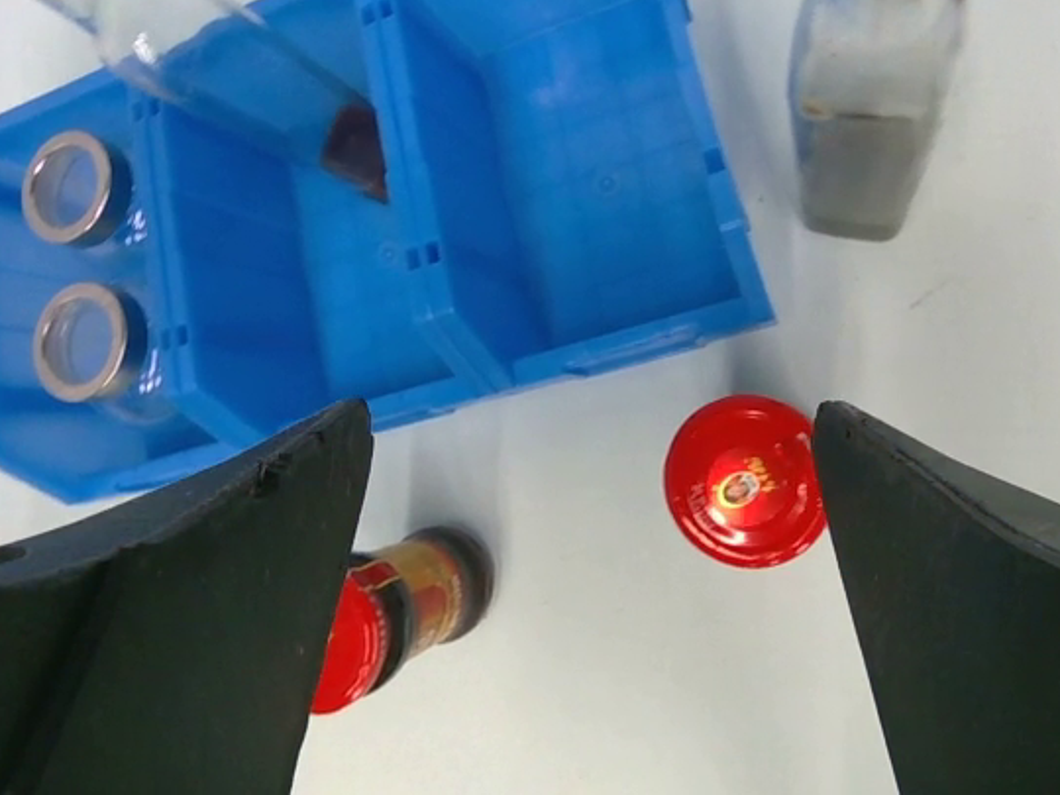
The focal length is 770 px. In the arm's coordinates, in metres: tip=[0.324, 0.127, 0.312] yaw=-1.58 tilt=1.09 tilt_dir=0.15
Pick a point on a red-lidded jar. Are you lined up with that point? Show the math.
Red-lidded jar: at (741, 481)
Where the gripper would land if lowered vertically: (717, 440)
Error right in the picture ≈ 0.008 m
Error up in the picture ≈ -0.016 m
Picture right, in the arm's axes = (cos(yaw), sin(yaw)) = (cos(-1.58), sin(-1.58)) = (-0.009, -1.000)
Picture up, in the arm's axes = (-sin(yaw), cos(yaw)) = (1.000, -0.009)
Move = error right × picture right + error up × picture up = 0.008 × (-0.009, -1.000) + (-0.016) × (1.000, -0.009) = (-0.016, -0.008) m
New position = tip + move = (0.324, 0.127) + (-0.016, -0.008) = (0.308, 0.119) m
Length of the move = √((-0.016)² + (-0.008)²) = 0.018 m
Lined up (within 0.02 m)? 0.018 < 0.02, so yes
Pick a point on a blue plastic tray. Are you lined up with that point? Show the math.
Blue plastic tray: at (558, 236)
Where the gripper would land if lowered vertically: (717, 440)
Error right in the picture ≈ -0.112 m
Error up in the picture ≈ 0.128 m
Picture right, in the arm's axes = (cos(yaw), sin(yaw)) = (cos(-1.58), sin(-1.58)) = (-0.009, -1.000)
Picture up, in the arm's axes = (-sin(yaw), cos(yaw)) = (1.000, -0.009)
Move = error right × picture right + error up × picture up = -0.112 × (-0.009, -1.000) + 0.128 × (1.000, -0.009) = (0.129, 0.111) m
New position = tip + move = (0.324, 0.127) + (0.129, 0.111) = (0.453, 0.238) m
Length of the move = √(0.129² + 0.111²) = 0.170 m
Lined up (within 0.02 m)? 0.170 ≥ 0.02, so no
